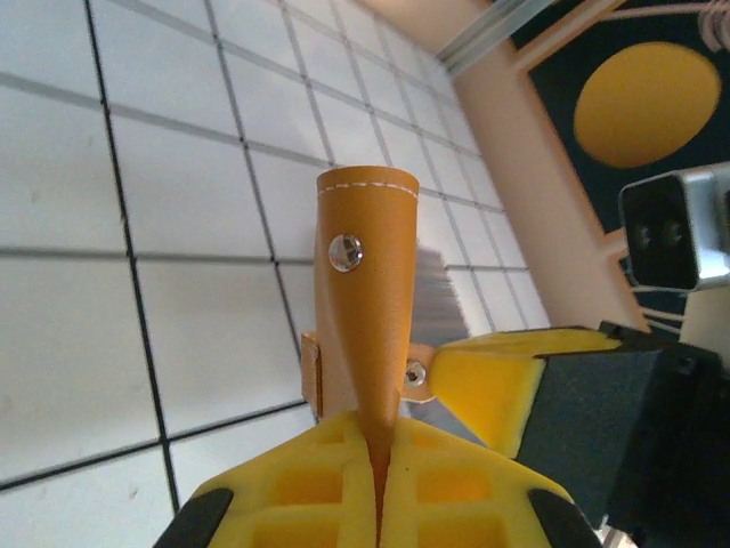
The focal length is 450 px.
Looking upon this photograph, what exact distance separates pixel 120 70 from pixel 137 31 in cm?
4.5

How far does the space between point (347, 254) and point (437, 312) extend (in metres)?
0.272

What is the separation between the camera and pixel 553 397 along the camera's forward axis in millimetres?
137

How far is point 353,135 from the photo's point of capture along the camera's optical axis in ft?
1.547

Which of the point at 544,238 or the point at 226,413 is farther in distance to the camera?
the point at 544,238

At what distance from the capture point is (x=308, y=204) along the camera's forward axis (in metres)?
0.374

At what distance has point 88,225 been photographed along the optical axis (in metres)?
0.235

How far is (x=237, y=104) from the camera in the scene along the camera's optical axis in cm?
36.0

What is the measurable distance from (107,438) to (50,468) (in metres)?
0.024

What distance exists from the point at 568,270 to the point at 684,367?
0.613 meters

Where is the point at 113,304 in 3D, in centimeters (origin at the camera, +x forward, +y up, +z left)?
(22.9, -1.4, 12.8)

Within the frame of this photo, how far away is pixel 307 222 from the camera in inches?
14.37

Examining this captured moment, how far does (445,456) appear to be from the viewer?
0.074 metres

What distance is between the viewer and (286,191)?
361 millimetres

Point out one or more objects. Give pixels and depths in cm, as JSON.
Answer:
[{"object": "credit cards", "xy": [439, 291], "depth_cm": 35.7}]

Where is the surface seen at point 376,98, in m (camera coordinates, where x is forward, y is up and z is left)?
(0.548, 0.217, -0.017)

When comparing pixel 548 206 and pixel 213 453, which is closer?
pixel 213 453

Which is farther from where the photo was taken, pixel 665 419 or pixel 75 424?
pixel 75 424
